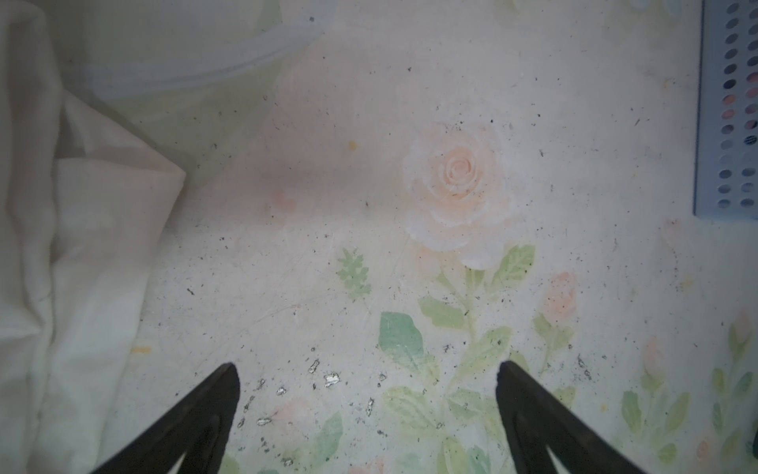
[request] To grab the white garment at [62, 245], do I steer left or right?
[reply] left
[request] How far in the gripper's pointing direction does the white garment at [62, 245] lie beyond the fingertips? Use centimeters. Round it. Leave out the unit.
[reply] 6
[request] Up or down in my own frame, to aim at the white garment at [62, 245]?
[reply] up
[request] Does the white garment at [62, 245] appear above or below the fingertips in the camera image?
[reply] above
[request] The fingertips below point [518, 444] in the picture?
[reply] no
